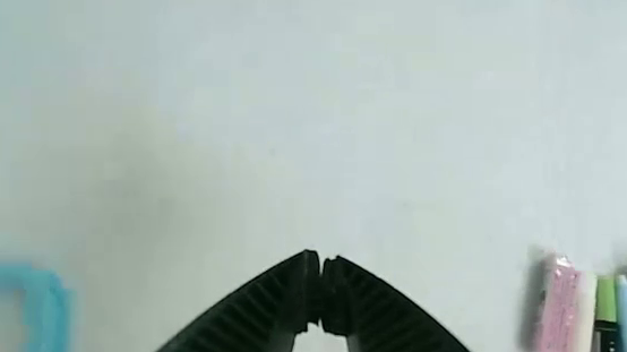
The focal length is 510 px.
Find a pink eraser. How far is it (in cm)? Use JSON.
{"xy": [557, 314], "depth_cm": 29.6}
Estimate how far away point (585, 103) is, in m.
0.349
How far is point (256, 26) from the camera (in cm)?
37.4
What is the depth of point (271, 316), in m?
0.109
